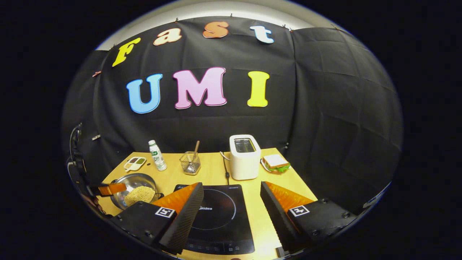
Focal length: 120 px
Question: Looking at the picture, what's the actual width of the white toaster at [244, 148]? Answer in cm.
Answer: The white toaster at [244, 148]: about 12.1cm.

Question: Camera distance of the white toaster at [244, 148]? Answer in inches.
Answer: Approximately 20.7in.

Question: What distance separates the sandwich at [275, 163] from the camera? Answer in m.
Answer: 0.531m or so.

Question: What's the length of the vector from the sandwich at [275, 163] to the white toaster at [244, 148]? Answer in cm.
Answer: I get 18.2cm.

